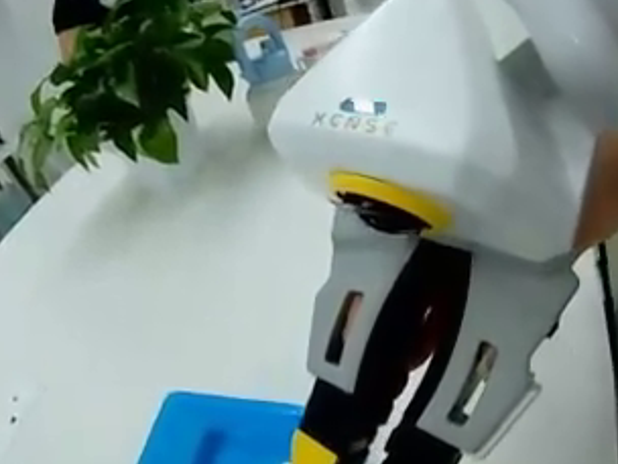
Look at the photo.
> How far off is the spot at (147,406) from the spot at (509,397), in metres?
About 0.341m.
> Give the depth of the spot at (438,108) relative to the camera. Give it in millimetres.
About 70mm.
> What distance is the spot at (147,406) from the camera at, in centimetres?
About 35.4cm.
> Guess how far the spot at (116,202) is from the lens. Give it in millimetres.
About 737mm.
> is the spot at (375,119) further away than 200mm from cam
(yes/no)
No.
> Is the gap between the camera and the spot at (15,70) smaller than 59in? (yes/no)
No.
